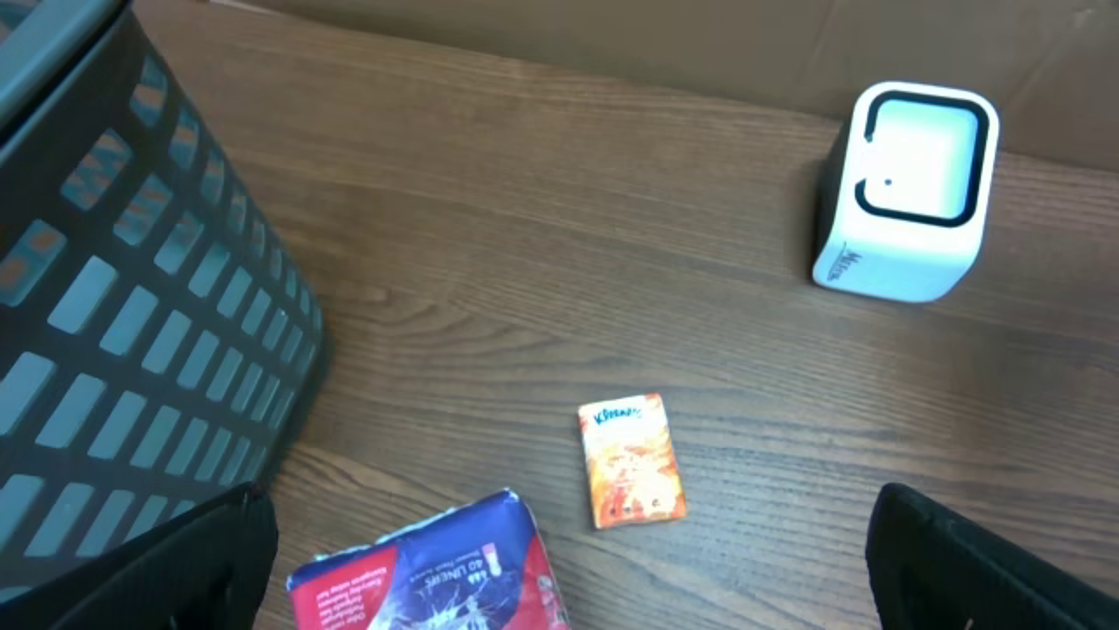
**Question:** Tell me if the small orange packet at (626, 443) would slide into a 20 millimetres opening without touching the sides. Answer yes or no.
**Answer:** no

**Question:** Range to the red-and-blue liner pack at (451, 574), in mm?
**Answer:** The red-and-blue liner pack at (451, 574) appears at a camera distance of 293 millimetres.

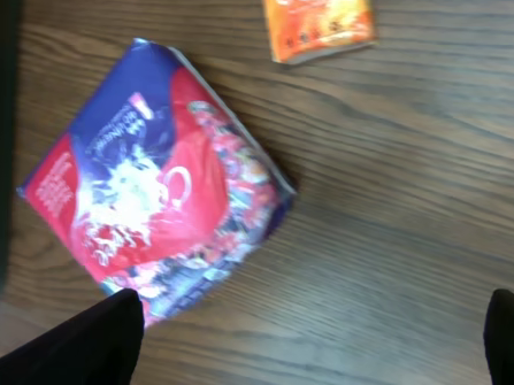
**Question:** Tell me if the red-and-blue liner pack at (159, 191) would slide into a 50 millimetres opening without touching the sides. Answer yes or no.
**Answer:** no

**Question:** Range to the red-and-blue liner pack at (159, 191), in mm?
**Answer:** The red-and-blue liner pack at (159, 191) appears at a camera distance of 194 millimetres.

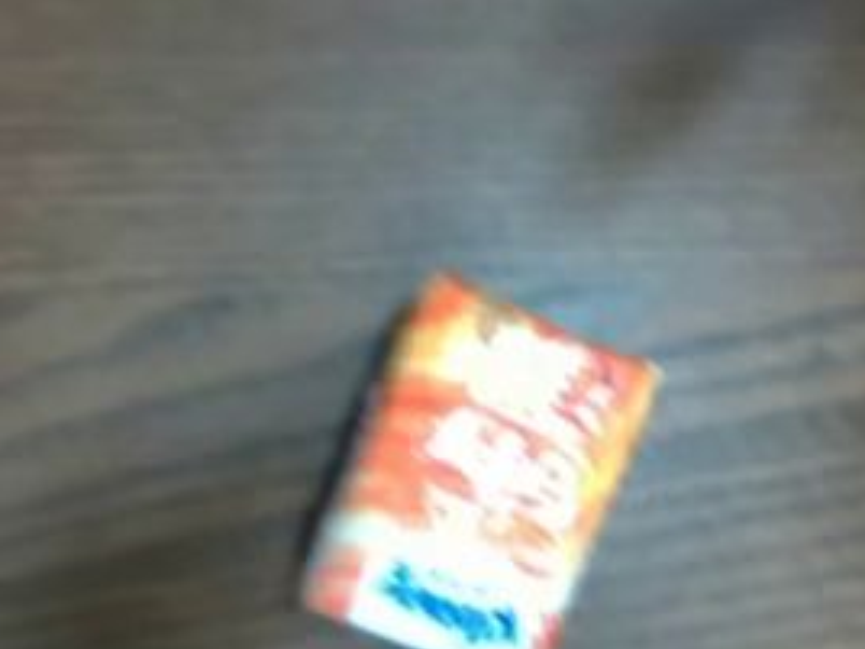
**Question:** Range to the small orange packet at (508, 408), in mm?
**Answer:** The small orange packet at (508, 408) appears at a camera distance of 215 millimetres.

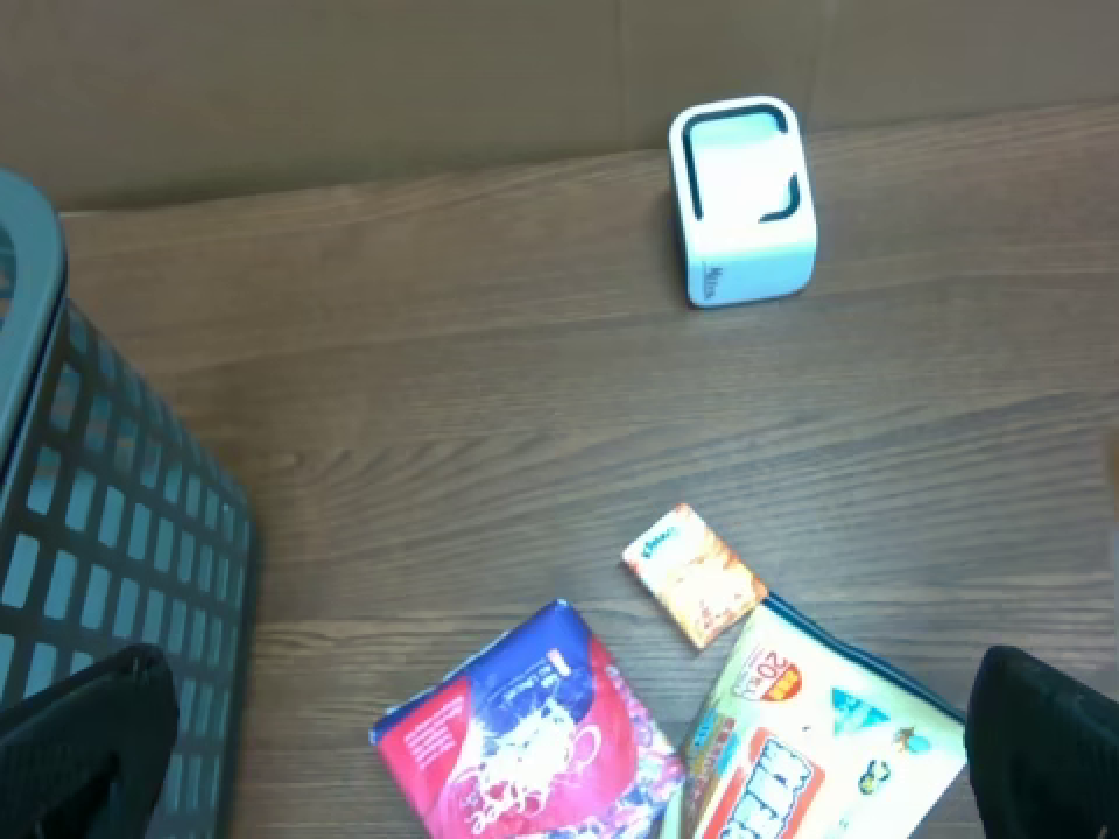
**Question:** Range to the small orange packet at (681, 560), in mm?
**Answer:** The small orange packet at (681, 560) appears at a camera distance of 461 millimetres.

